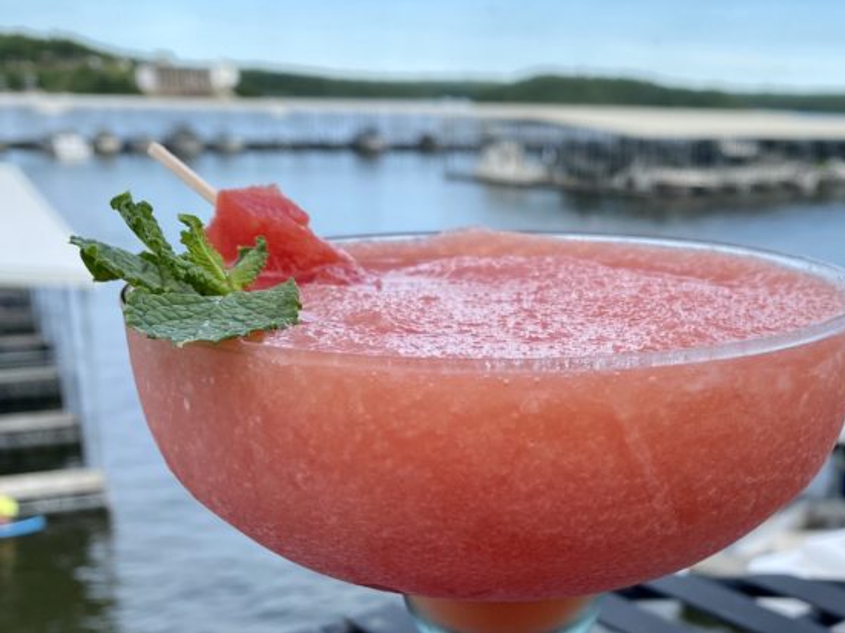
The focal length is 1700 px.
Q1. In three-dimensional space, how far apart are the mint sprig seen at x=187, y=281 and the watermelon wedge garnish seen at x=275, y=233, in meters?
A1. Approximately 0.036 meters.

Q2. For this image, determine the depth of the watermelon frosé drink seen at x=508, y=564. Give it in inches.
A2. Depth: 11.8 inches.

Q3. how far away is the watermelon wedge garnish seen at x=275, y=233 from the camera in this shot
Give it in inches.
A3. It's 12.5 inches away.

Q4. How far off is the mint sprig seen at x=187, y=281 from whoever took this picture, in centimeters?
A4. I'd estimate 28.7 centimeters.

